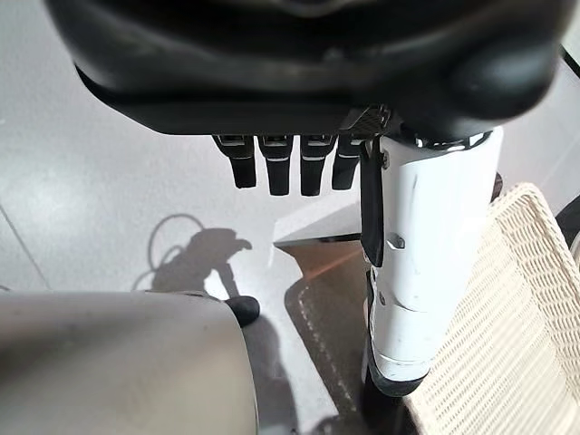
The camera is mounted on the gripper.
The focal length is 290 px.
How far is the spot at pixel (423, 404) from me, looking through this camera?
312 mm
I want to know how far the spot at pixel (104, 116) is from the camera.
634 mm
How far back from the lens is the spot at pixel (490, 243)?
455 mm
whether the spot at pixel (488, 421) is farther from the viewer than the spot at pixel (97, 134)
no
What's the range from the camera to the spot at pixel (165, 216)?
612 mm
